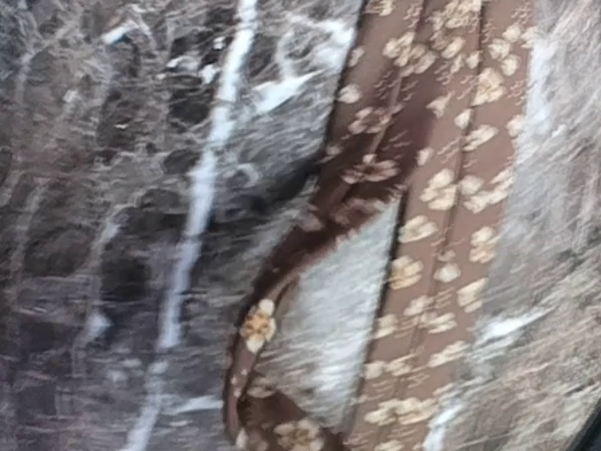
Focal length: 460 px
The photo places the spot at pixel (372,117) at a depth of 5.7 in.
From the lens, the spot at pixel (561,439) is about 7.2 in away.
A straight line from the spot at pixel (425,161) to the spot at pixel (95,197) would be 4.2 in long.
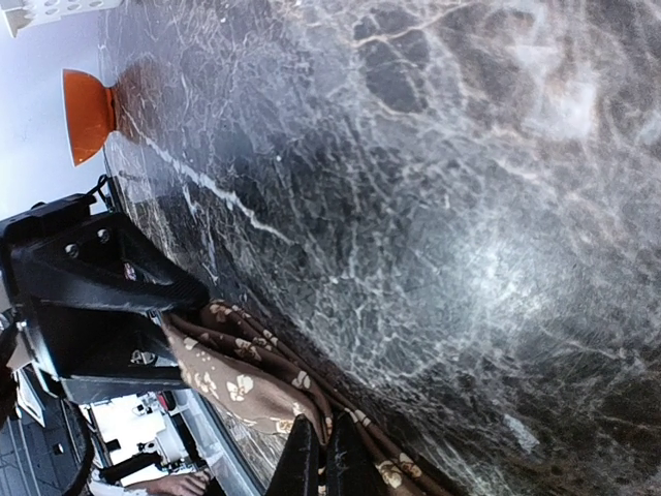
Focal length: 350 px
The photo places the spot at pixel (169,160) at a depth of 6.7 in.
From the lens, the spot at pixel (404,459) is about 3.0 in away.
A straight line from the spot at pixel (28,111) to the spot at pixel (312,135) would be 24.4 in long.
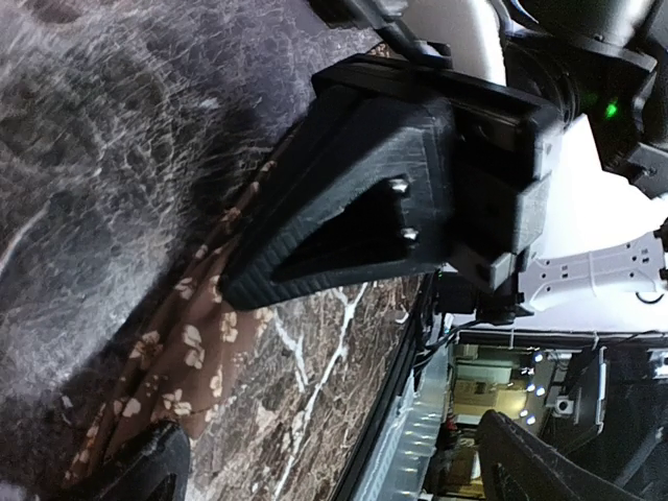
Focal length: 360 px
The photo places the spot at pixel (79,182) at a depth of 2.9 in.
From the lens, the spot at pixel (601,308) is about 24.4 in away.
A straight line from the spot at pixel (153,73) to the spot at pixel (118,406) would be 3.8 in long.
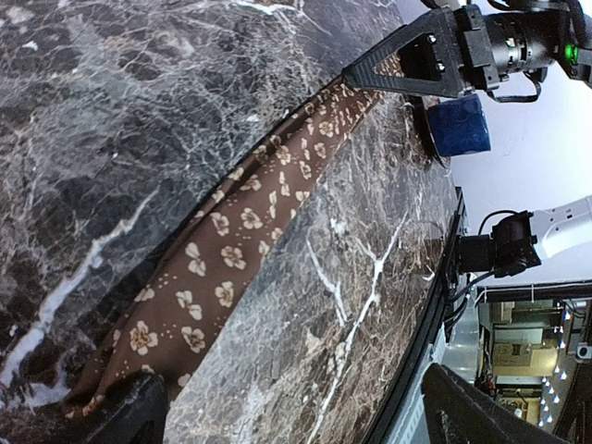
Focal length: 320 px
The photo places the spot at pixel (39,408) at a depth of 2.8 in.
From the lens, the spot at pixel (118,414) is about 2.5 in away.
A straight line from the spot at pixel (118,414) to the spot at pixel (537,45) would be 13.4 in long.
